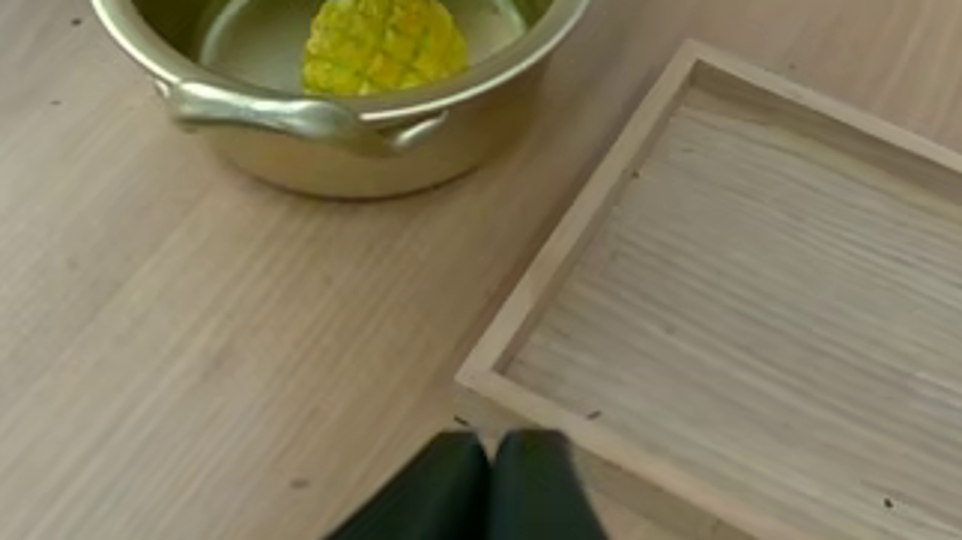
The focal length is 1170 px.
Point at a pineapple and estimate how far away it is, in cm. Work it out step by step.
Location: (374, 34)
Edges: (309, 31), (461, 31)
Size in pixels = 461 - 309 = 152 px
Real size ≈ 4.9 cm
Distance from the camera = focal length · real size / size in pixels = 1170 · 4.9 / 152 = 37.7 cm
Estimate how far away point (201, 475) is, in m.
0.337
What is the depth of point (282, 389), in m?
0.356
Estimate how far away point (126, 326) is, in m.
0.364
